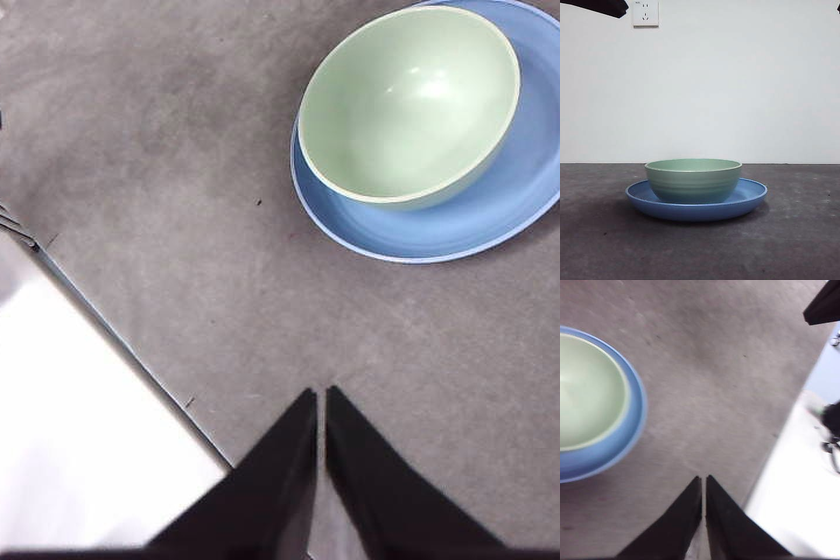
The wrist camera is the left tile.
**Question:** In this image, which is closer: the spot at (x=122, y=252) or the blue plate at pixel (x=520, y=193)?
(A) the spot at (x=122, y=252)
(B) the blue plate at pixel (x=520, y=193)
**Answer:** (B) the blue plate at pixel (x=520, y=193)

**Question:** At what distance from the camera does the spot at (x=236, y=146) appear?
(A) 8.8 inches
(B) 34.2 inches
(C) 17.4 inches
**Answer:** (C) 17.4 inches

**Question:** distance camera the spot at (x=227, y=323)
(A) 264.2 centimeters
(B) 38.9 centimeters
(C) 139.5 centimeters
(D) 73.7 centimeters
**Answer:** (B) 38.9 centimeters

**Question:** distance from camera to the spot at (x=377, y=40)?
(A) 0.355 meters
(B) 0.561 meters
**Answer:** (A) 0.355 meters

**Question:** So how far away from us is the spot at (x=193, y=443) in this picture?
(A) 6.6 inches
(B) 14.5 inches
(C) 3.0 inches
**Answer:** (B) 14.5 inches

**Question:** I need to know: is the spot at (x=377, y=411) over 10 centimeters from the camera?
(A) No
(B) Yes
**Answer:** (B) Yes

